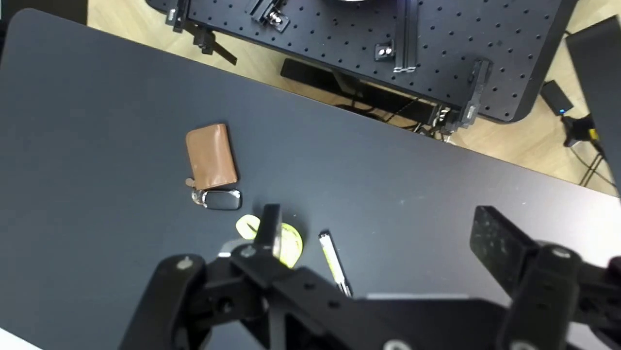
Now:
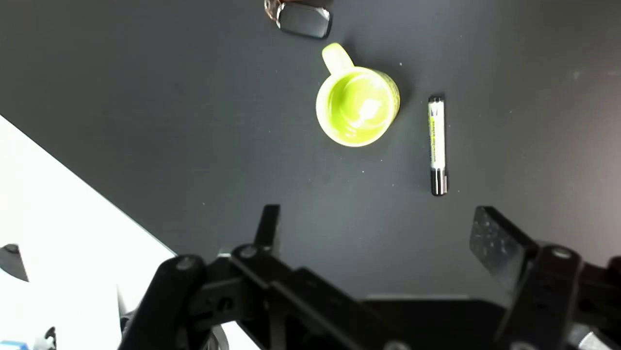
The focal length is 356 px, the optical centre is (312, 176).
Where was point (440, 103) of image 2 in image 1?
[327, 237]
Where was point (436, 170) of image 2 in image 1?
[339, 283]
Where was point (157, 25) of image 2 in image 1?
[114, 220]
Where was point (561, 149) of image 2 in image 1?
[413, 249]
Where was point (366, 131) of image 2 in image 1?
hidden
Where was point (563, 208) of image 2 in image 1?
[431, 288]
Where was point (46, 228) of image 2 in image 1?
out of view
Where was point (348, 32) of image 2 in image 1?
[254, 201]
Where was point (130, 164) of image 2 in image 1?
[101, 335]
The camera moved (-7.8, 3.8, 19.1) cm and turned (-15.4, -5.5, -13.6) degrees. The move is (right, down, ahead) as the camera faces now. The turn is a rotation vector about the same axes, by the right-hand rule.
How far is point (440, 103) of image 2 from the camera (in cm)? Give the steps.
Same point in image 1: (327, 237)
Lens distortion: small
With the camera's turn undone = (327, 237) rotated by (15.4, 5.5, 13.6) degrees = (358, 147)
Shift in x = 358 - 440 = -82 px
Pixels from centre = 358 - 312 = 46 px
Depth = (focal length * move right - pixels from centre * move ahead) / shift = (356 * (-7.8) - 46 * 19.1) / (-82) = (-2776.8 - 878.6) / (-82) = -3655.4 / (-82) = 44.6 cm
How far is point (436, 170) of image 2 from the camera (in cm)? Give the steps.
Same point in image 1: (339, 283)
Lens distortion: small
With the camera's turn undone = (339, 283) rotated by (15.4, 5.5, 13.6) degrees = (358, 193)
Shift in x = 358 - 436 = -78 px
Pixels from centre = 358 - 312 = 46 px
Depth = (focal length * move right - pixels from centre * move ahead) / shift = (356 * (-7.8) - 46 * 19.1) / (-78) = (-2776.8 - 878.6) / (-78) = -3655.4 / (-78) = 46.9 cm
